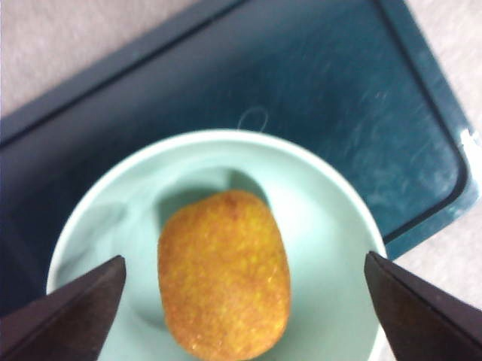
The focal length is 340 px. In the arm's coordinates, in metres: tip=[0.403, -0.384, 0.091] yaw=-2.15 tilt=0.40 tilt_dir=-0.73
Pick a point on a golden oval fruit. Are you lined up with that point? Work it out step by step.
Golden oval fruit: pixel (224, 274)
Going straight down, the gripper lands at: (247, 257)
Offset right in the image ≈ -0.009 m
Offset up in the image ≈ -0.006 m
Image right, in the arm's axes = (cos(yaw), sin(yaw)) = (cos(-2.15), sin(-2.15)) = (-0.547, -0.837)
Image up, in the arm's axes = (-sin(yaw), cos(yaw)) = (0.837, -0.547)
Move = offset right × image right + offset up × image up = -0.009 × (-0.547, -0.837) + (-0.006) × (0.837, -0.547) = (0.000, 0.011) m
Goal = tip + move = (0.403, -0.384) + (0.000, 0.011) = (0.403, -0.373) m
Distance to move = √(0.000² + 0.011²) = 0.011 m
Lined up (within 0.02 m)? 0.011 < 0.02, so yes
